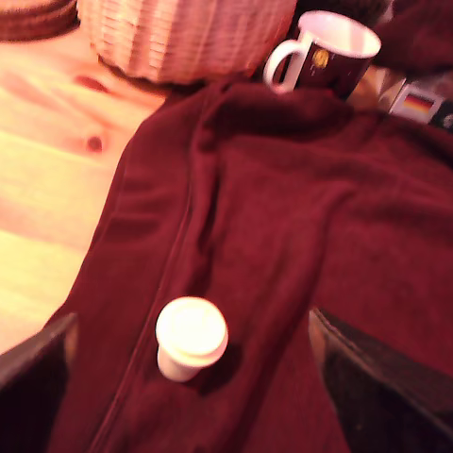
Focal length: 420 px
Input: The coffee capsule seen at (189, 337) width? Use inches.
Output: about 1.4 inches
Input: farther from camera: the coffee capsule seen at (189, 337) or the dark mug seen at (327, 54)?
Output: the dark mug
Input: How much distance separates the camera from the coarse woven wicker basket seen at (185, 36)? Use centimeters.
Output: about 38.6 centimeters
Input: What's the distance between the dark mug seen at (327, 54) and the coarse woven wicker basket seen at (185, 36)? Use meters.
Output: about 0.134 meters
